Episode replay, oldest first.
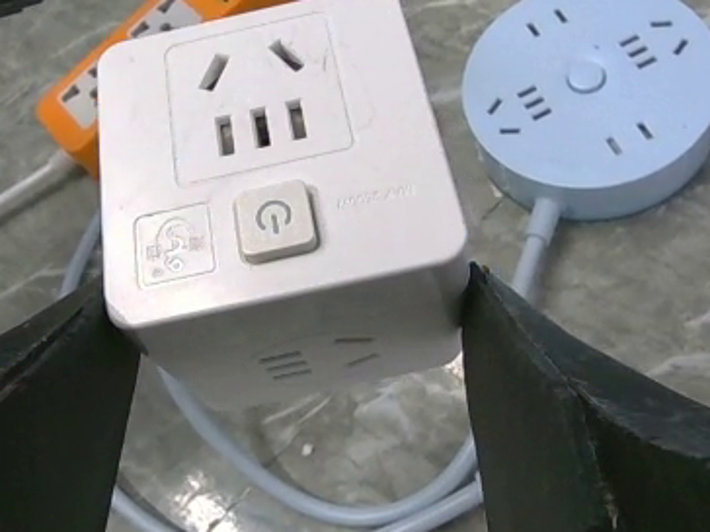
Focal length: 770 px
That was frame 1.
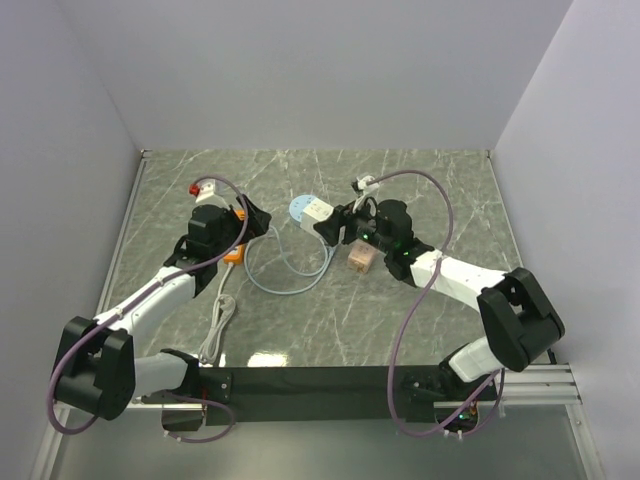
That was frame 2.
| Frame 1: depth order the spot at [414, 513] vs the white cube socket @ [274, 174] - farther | the spot at [414, 513] |
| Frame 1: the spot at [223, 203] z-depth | 12.6 cm |
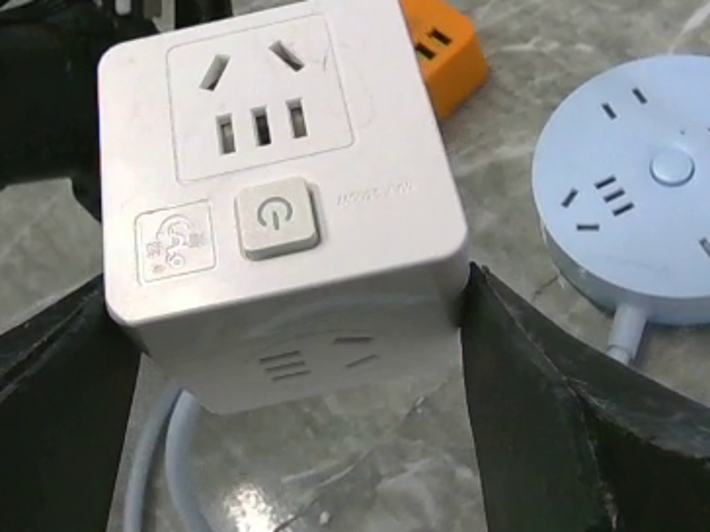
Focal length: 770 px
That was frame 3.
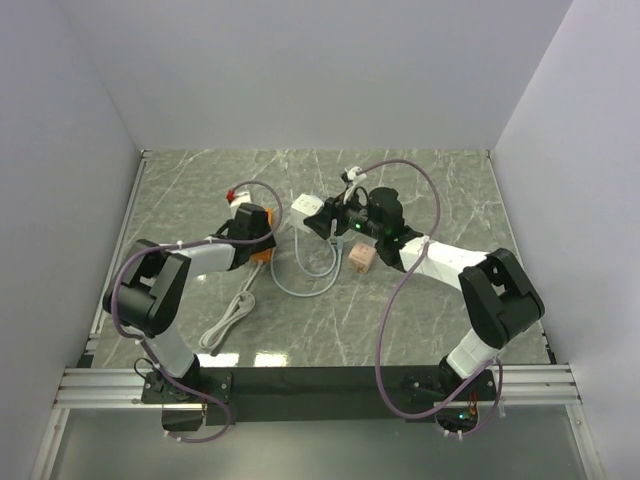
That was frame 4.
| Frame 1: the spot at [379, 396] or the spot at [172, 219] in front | the spot at [172, 219] |
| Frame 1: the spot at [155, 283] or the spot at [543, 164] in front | the spot at [155, 283] |
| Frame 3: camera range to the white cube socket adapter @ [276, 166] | 12.8 cm |
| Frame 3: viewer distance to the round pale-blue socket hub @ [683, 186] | 27.6 cm |
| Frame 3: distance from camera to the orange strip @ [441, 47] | 33.0 cm |
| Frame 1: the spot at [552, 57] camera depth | 31.3 cm |
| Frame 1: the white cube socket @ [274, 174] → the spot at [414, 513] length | 19.6 cm |
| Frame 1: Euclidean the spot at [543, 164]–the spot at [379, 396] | 11.2 cm |
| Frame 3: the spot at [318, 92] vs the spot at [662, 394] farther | the spot at [318, 92] |
